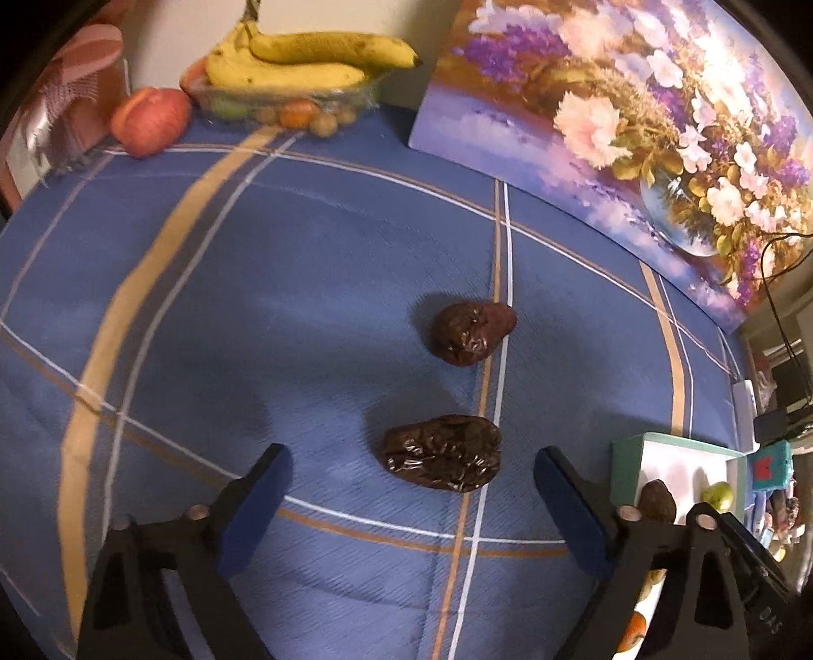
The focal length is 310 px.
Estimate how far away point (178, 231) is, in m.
0.156
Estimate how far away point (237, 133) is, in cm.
20.6
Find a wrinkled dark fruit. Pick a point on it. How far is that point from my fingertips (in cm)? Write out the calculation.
Where the fingertips would meet: at (410, 438), depth ≈ 13.1 cm
Wrinkled dark fruit: at (450, 452), depth ≈ 13.1 cm
Ahead = object depth − fingertip depth = 13.1 − 13.1 = 0.0 cm
Right of the fingertips ≈ 1.7 cm
Down from the fingertips ≈ 0.7 cm
Total distance = √(ahead² + right² + down²) = √(0.0² + 1.7² + 0.7²) = 1.8 cm
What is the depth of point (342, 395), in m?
0.151
